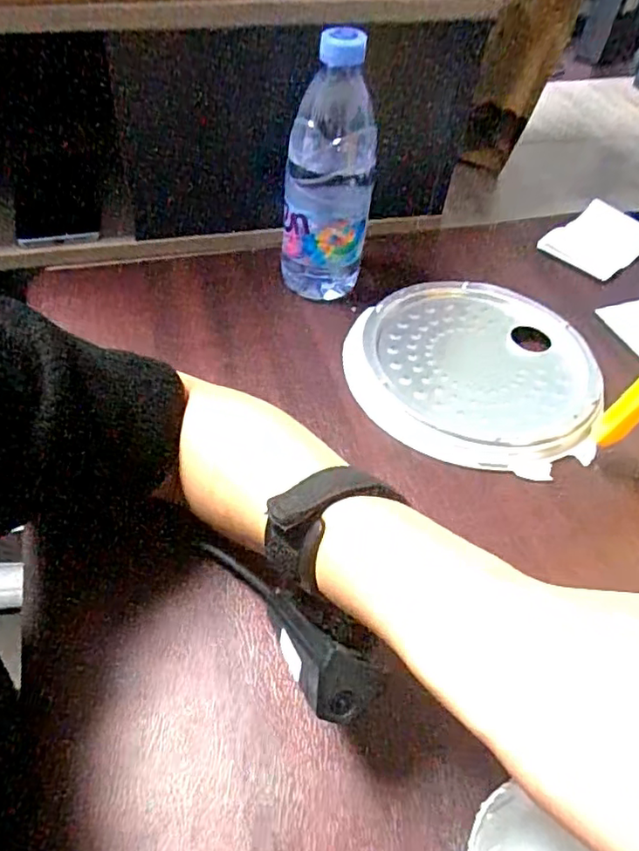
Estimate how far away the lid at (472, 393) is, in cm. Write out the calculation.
Opposite edges: (344, 380), (603, 380)
Real span ≈ 20.4 cm
Apparent span = 603 - 344 = 259 px
Focal length ≈ 600 px
Distance = focal length × real span / apparent span = 600 × 20.4 / 259 = 47.3 cm
